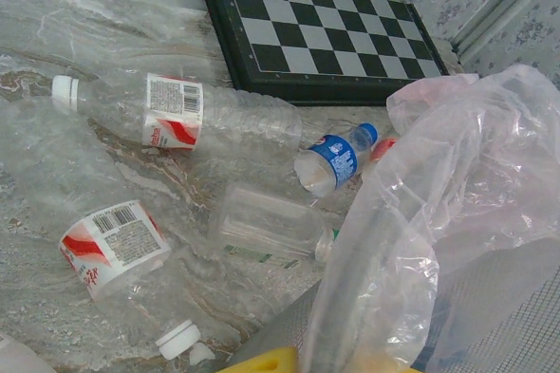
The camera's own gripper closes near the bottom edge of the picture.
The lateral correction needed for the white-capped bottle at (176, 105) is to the left.
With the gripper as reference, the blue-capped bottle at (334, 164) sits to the right.
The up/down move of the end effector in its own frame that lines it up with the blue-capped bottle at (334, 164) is 3.7 centimeters down.
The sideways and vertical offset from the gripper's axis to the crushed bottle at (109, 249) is 14.5 centimeters left and 5.6 centimeters down.
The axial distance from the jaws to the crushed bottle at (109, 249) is 16.2 centimeters.
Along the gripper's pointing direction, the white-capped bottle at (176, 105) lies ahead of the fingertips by 27.7 centimeters.
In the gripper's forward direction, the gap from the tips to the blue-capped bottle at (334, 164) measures 31.5 centimeters.
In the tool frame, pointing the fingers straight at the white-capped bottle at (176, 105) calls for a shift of 12.3 centimeters left and 2.8 centimeters up.
